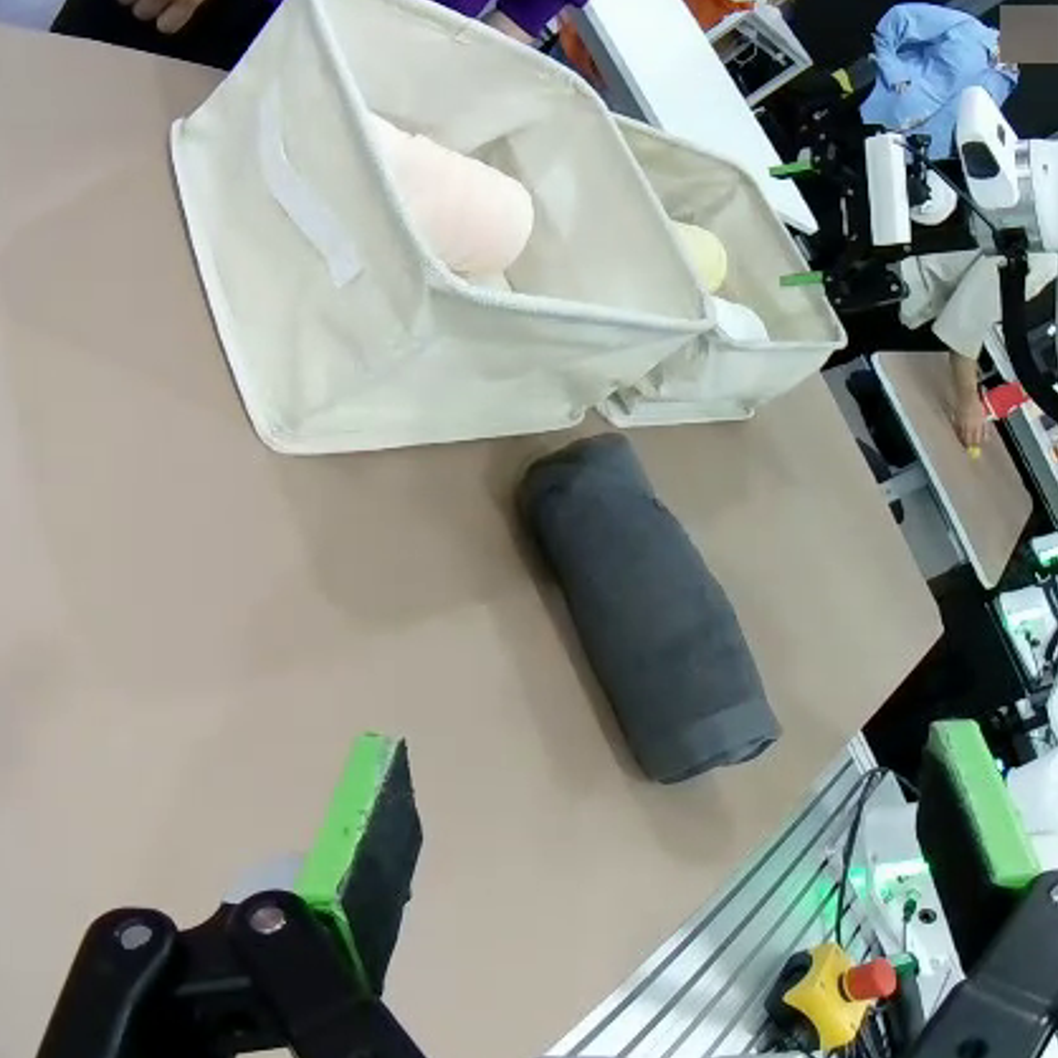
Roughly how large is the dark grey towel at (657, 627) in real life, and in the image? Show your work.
Real size: about 19.7 cm
Opposite edges: (574, 447), (720, 764)
Size in the image = sqrt((720 - 574)^2 + (764 - 447)^2) = 349 px
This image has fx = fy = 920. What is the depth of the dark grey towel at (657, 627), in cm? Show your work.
Depth = focal length * real size / size in the image = 920 * 19.7 / 349 = 51.9 cm
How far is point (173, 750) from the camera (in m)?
0.310
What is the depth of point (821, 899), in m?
0.893
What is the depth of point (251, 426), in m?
0.414
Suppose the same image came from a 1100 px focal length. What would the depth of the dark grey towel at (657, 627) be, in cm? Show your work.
Depth = focal length * real size / size in the image = 1100 * 19.7 / 349 = 62.1 cm
